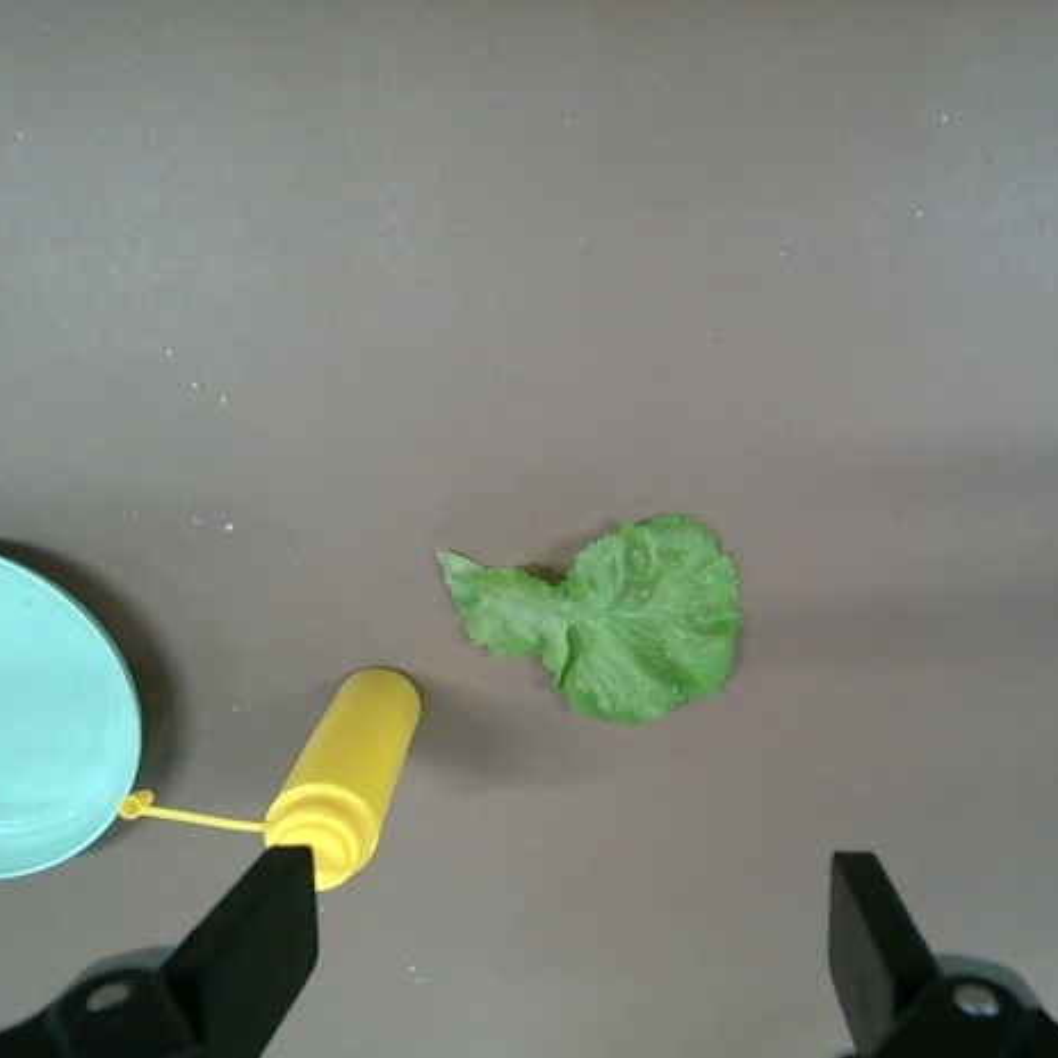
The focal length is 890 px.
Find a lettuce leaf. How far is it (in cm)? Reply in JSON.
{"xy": [637, 632], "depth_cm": 48.7}
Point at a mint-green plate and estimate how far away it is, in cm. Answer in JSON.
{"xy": [23, 719], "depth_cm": 49.7}
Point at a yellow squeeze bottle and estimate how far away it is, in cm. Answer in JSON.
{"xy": [331, 803], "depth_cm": 37.6}
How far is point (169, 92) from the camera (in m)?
0.423
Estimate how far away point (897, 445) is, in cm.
47.7
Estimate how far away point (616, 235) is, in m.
0.446
